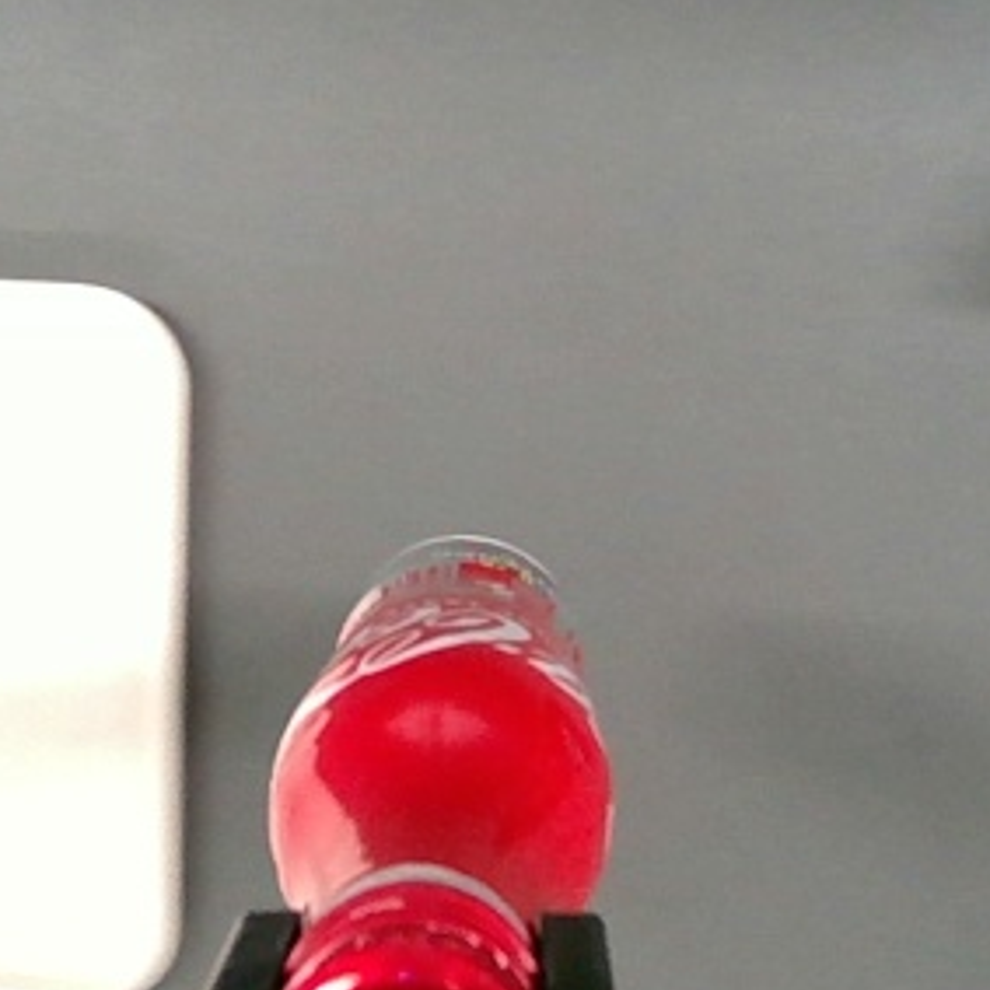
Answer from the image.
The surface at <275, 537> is 0 mm above the table.
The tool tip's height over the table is 332 mm.
